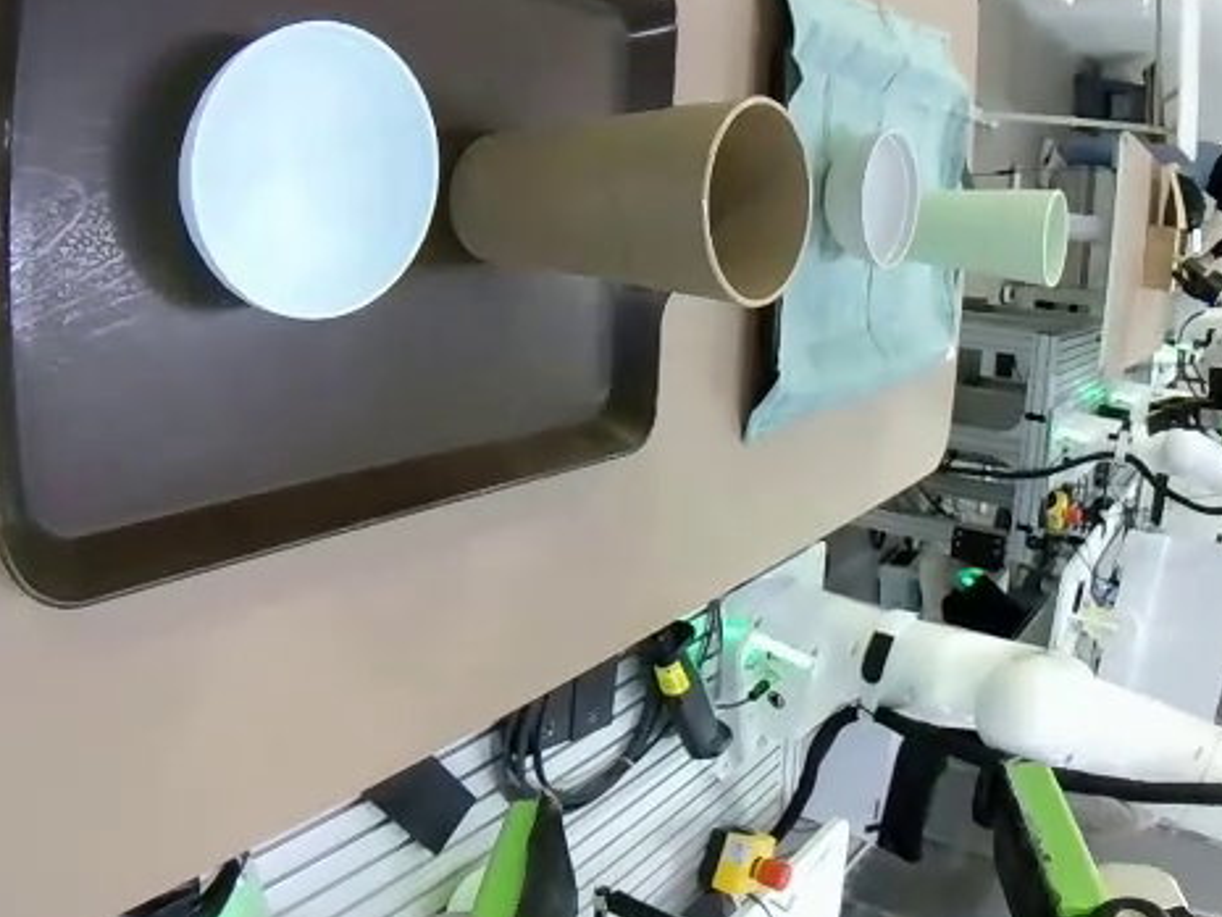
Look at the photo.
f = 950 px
Does the tan cup at (684, 201) surpass 3 cm in width?
=> yes
How far away does the dark tray at (169, 426) sit from the point where this was shot?
=> 33.8 cm
Please estimate how far the dark tray at (169, 426) lies from the bowl at (311, 164).
=> 12.1 cm
Guess how far the tan cup at (684, 201) is from the lens.
=> 35.4 cm
